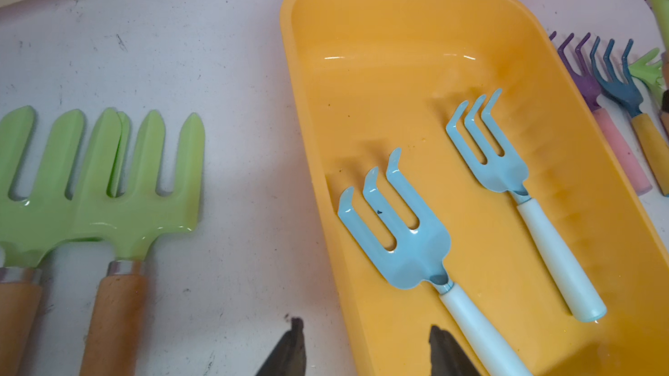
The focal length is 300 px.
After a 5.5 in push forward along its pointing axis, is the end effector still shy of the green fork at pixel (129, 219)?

nope

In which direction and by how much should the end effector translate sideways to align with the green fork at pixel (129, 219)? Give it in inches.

5.8 left

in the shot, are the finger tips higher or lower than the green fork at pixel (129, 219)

lower

